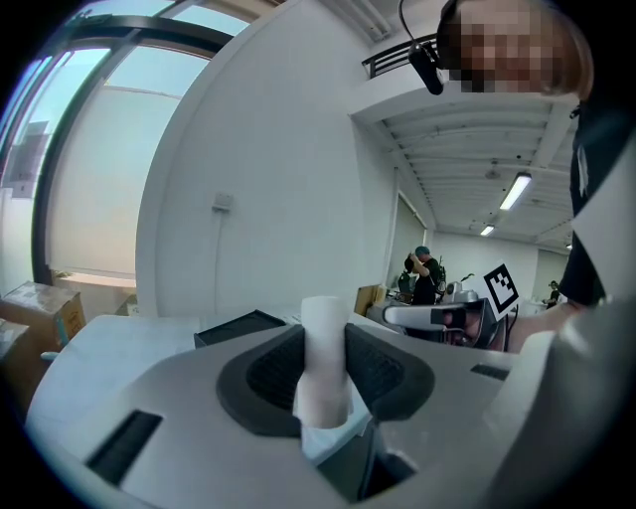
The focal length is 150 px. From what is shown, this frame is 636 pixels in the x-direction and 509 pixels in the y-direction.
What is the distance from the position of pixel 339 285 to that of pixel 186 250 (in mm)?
1152

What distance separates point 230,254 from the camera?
693 mm

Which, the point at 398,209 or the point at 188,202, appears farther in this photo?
the point at 398,209

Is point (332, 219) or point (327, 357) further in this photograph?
point (332, 219)

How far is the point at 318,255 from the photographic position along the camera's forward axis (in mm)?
1107

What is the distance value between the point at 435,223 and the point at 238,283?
17.668 ft

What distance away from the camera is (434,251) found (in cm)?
412.6

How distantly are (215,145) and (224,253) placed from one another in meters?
0.535

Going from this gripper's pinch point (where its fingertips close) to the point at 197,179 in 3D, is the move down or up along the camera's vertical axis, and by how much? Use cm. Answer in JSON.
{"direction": "up", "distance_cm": 38.5}

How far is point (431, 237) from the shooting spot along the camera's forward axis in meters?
4.212

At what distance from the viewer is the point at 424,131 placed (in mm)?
1266

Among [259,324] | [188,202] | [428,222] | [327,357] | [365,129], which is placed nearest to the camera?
[327,357]

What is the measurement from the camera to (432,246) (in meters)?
4.186

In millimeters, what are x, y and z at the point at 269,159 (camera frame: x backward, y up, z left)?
(-751, 530, 285)

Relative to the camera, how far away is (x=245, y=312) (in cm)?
77.7

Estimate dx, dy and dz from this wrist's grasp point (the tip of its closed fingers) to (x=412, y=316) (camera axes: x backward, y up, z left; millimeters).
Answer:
(-55, -28, -110)

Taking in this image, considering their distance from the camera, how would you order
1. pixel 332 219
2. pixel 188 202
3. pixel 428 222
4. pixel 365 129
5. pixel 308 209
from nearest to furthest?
pixel 188 202 → pixel 308 209 → pixel 332 219 → pixel 365 129 → pixel 428 222

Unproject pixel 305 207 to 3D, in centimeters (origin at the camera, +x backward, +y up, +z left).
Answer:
(-96.9, 30.1, 9.5)

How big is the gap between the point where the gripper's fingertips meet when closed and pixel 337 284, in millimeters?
1229

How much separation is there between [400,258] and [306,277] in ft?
8.112

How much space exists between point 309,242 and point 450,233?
5.078 meters

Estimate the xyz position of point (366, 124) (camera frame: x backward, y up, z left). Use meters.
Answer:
(-1.207, 1.290, -0.466)

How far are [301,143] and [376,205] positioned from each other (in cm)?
108.1

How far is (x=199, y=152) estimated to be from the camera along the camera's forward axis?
50.4cm

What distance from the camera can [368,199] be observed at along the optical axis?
1482mm

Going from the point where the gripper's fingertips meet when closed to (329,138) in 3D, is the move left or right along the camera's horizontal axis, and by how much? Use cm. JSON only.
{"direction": "right", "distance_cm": 6.7}

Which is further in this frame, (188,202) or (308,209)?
(308,209)
